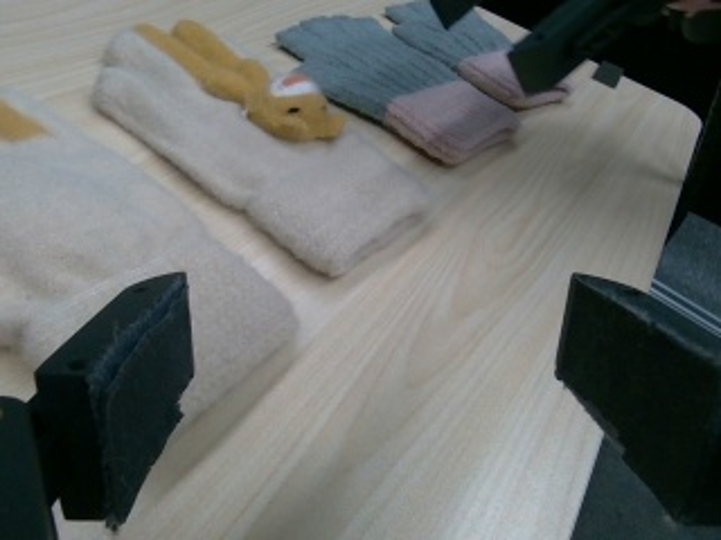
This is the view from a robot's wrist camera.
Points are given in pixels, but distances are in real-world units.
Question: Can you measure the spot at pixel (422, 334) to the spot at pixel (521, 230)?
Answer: 9.6 cm

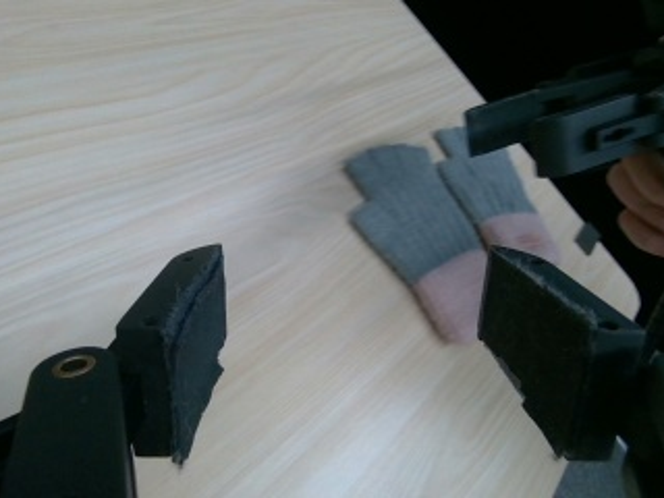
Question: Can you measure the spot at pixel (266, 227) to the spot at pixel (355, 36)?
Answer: 25.0 cm

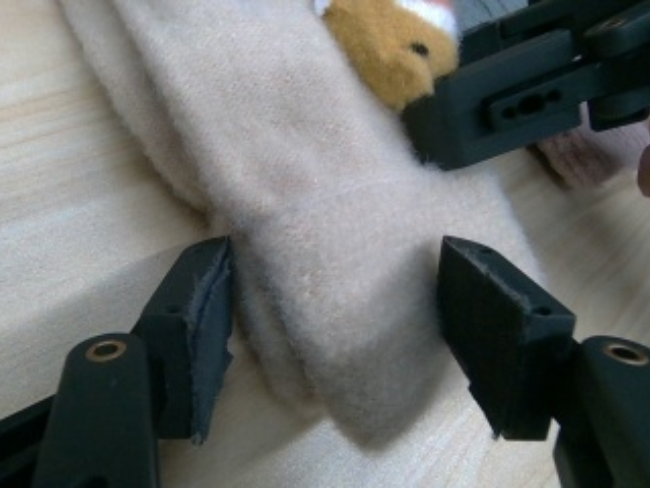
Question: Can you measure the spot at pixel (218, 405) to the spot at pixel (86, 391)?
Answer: 5.0 cm

